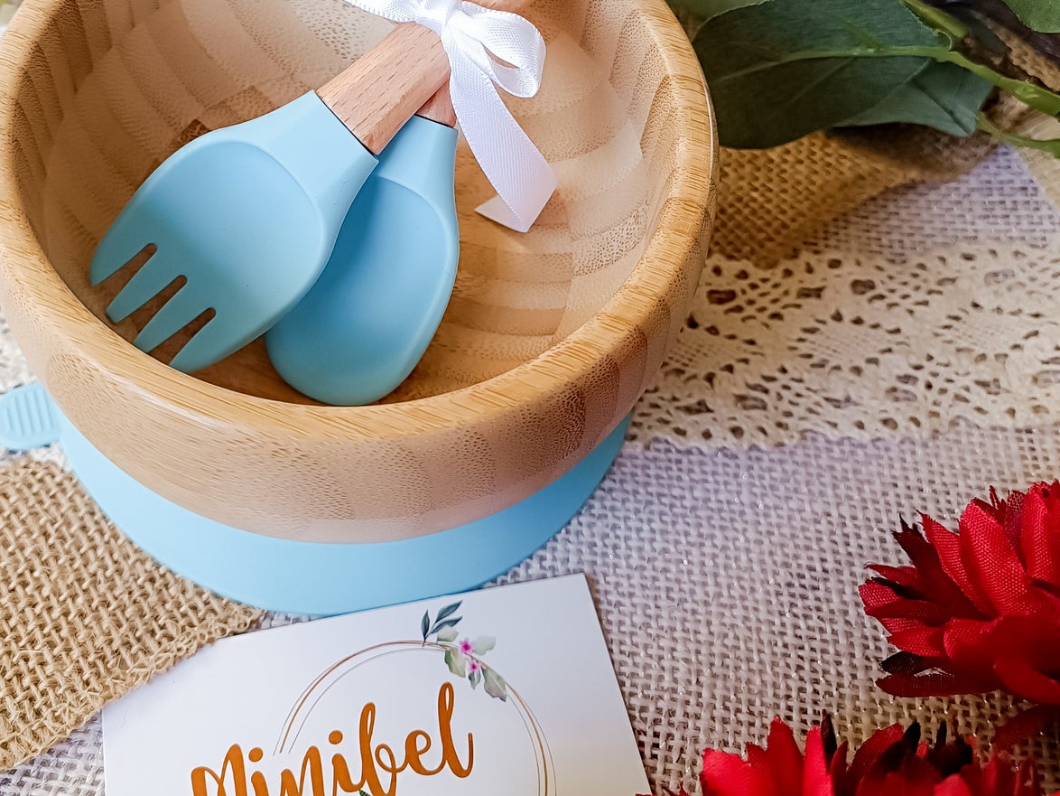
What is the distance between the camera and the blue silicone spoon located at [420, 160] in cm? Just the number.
37.6

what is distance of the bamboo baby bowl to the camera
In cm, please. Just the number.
38.6

